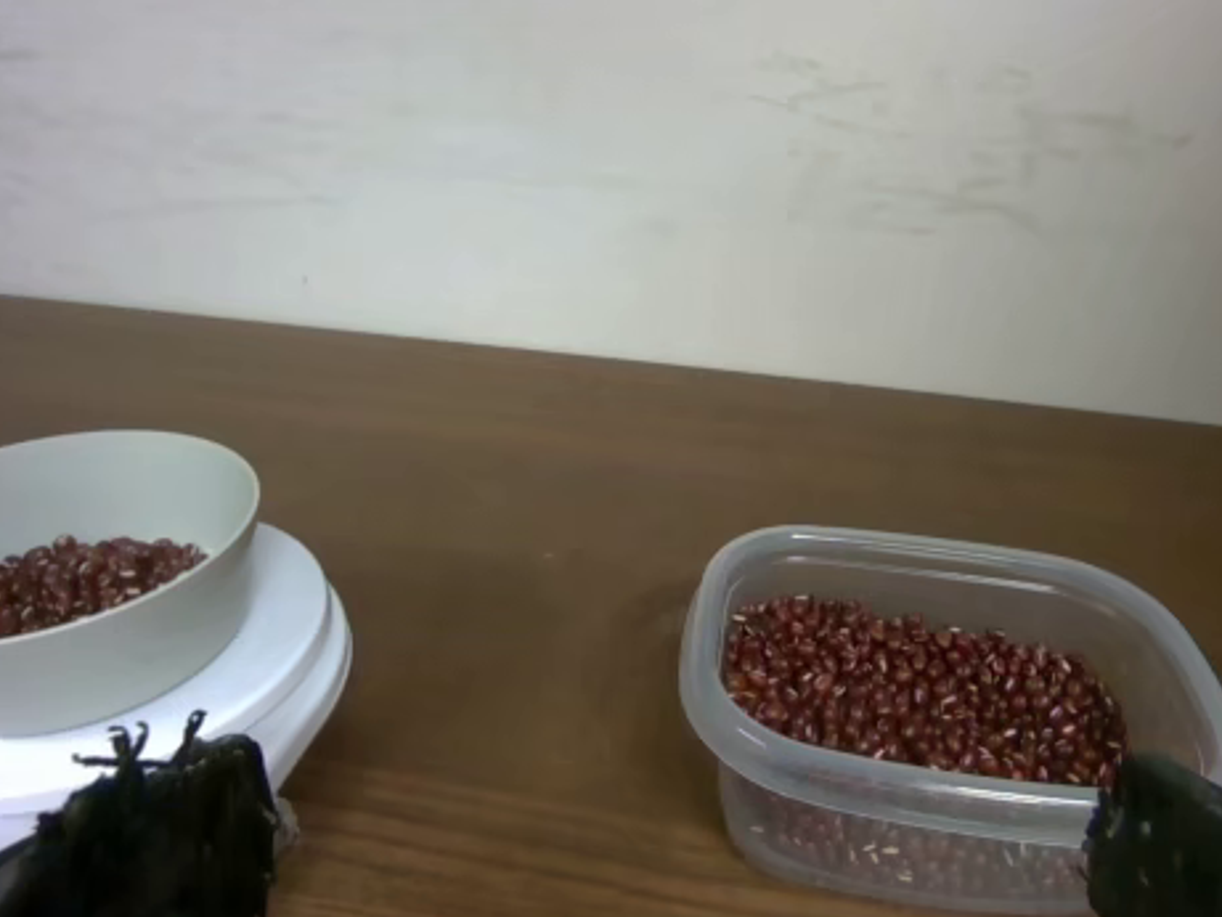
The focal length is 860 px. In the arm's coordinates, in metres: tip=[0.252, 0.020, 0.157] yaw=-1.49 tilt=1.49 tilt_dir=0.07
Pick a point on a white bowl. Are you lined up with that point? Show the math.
White bowl: pixel (99, 486)
Going straight down, the gripper lands: below the picture
Error right in the picture ≈ -0.216 m
Error up in the picture ≈ 0.206 m
Picture right, in the arm's axes = (cos(yaw), sin(yaw)) = (cos(-1.49), sin(-1.49)) = (0.081, -0.997)
Picture up, in the arm's axes = (-sin(yaw), cos(yaw)) = (0.997, 0.081)
Move = error right × picture right + error up × picture up = -0.216 × (0.081, -0.997) + 0.206 × (0.997, 0.081) = (0.188, 0.232) m
Target = tip + move = (0.252, 0.020) + (0.188, 0.232) = (0.440, 0.252) m
Distance to move = √(0.188² + 0.232²) = 0.299 m
Lined up (within 0.02 m)? 0.299 ≥ 0.02, so no
